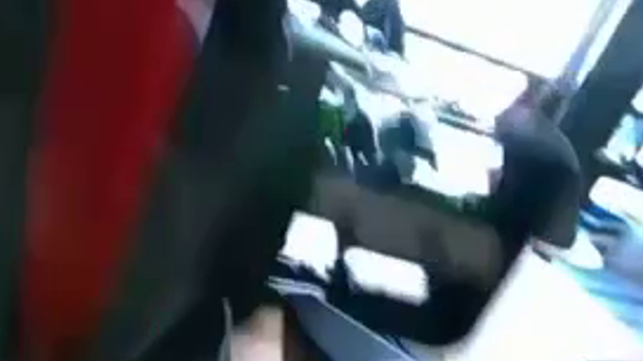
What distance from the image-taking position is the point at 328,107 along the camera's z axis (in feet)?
0.50

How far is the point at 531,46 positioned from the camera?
361.9cm

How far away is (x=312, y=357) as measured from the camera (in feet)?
0.29

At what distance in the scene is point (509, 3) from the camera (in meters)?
3.54

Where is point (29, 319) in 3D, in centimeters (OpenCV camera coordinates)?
(-3.6, 1.7, 9.0)

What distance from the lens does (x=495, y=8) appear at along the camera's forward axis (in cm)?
354.4

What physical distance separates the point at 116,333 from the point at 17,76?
4.9 centimetres

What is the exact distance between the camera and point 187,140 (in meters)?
0.13

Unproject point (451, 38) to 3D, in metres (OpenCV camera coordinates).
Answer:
(0.554, -0.627, 3.565)

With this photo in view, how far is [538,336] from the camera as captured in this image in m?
0.99

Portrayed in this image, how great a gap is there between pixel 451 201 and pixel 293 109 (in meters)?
0.05

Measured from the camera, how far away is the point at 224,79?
0.13m

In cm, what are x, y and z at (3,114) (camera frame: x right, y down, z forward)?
(-4.9, -1.0, 11.3)

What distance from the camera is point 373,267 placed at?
0.581ft

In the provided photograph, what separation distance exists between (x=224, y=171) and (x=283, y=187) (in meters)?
0.02
